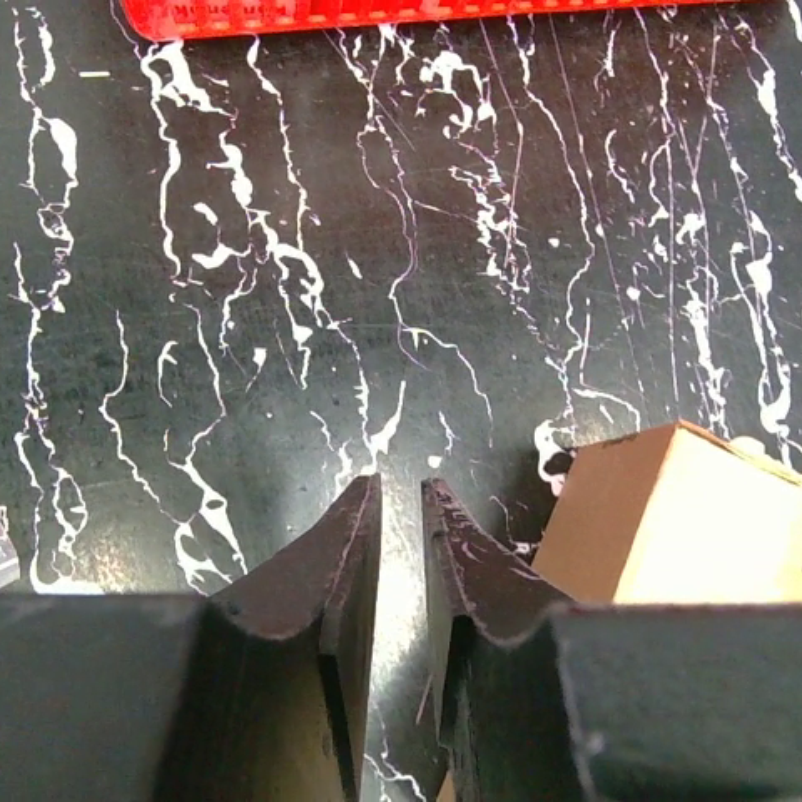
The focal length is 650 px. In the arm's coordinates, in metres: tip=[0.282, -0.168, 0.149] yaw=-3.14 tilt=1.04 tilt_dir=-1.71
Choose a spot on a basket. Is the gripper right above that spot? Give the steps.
Basket: pixel (192, 25)
Spot straight below the gripper: (327, 499)
Gap right in the image: about -0.067 m
Gap up in the image: about 0.198 m
Image right, in the arm's axes = (cos(yaw), sin(yaw)) = (cos(-3.14), sin(-3.14)) = (-1.000, -0.002)
Image up, in the arm's axes = (-sin(yaw), cos(yaw)) = (0.002, -1.000)
Move = gap right * image right + gap up * image up = -0.067 * (-1.000, -0.002) + 0.198 * (0.002, -1.000) = (0.067, -0.198) m
Goal = tip + move = (0.282, -0.168) + (0.067, -0.198) = (0.349, -0.366) m
Length of the move = sqrt(0.067^2 + (-0.198)^2) = 0.209 m
Lined up (within 0.02 m)? 0.209 >= 0.02, so no
